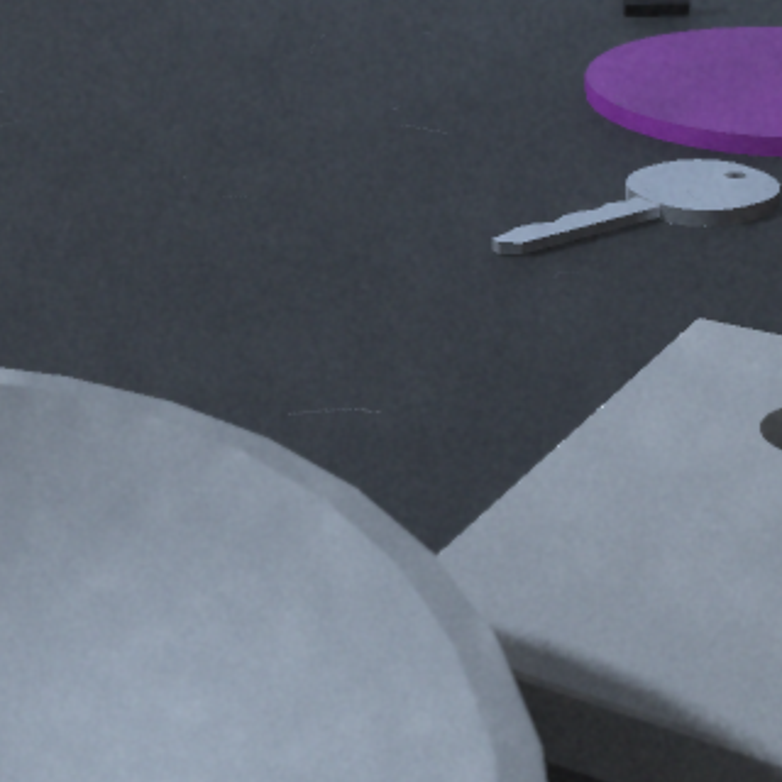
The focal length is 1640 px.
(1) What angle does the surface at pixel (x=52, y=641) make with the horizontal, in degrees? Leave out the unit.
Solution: 48
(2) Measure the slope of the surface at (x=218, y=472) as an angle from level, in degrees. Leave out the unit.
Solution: 74
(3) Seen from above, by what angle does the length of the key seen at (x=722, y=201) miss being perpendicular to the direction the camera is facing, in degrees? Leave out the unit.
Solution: 32
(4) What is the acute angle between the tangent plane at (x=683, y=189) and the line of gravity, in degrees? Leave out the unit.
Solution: 90
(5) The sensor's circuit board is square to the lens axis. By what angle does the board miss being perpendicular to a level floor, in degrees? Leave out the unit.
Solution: 26
